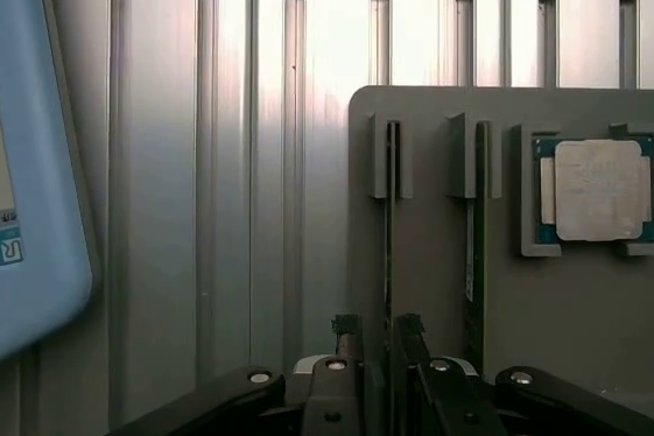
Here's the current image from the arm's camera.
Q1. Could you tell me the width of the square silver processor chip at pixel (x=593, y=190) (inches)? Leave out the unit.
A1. 1.6

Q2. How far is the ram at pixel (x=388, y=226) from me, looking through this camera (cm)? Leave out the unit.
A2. 18.7

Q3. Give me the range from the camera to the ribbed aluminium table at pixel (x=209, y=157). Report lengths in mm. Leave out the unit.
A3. 210

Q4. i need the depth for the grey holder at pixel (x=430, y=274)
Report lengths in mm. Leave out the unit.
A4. 205

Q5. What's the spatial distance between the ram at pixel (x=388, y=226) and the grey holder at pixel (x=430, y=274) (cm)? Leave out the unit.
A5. 3.6

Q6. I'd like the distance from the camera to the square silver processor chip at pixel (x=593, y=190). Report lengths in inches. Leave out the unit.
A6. 7.6

